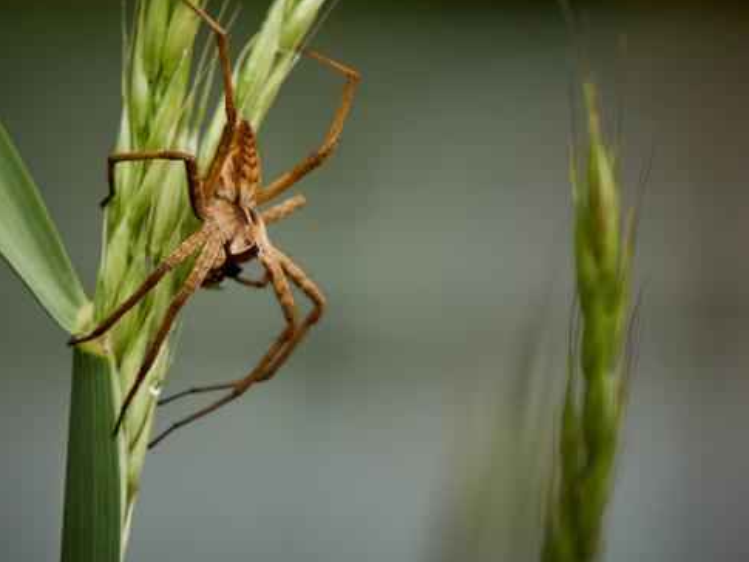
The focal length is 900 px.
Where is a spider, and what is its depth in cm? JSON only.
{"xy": [230, 232], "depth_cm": 7.7}
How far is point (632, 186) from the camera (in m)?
0.11
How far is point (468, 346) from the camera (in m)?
0.11
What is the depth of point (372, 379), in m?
0.11
